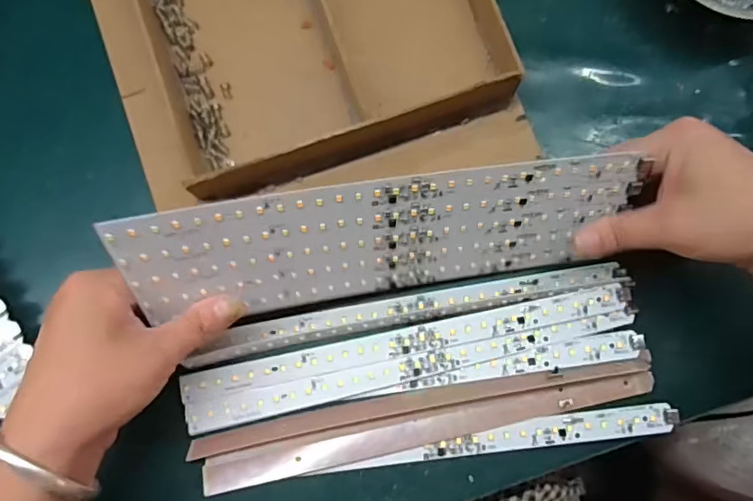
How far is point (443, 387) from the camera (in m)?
0.32
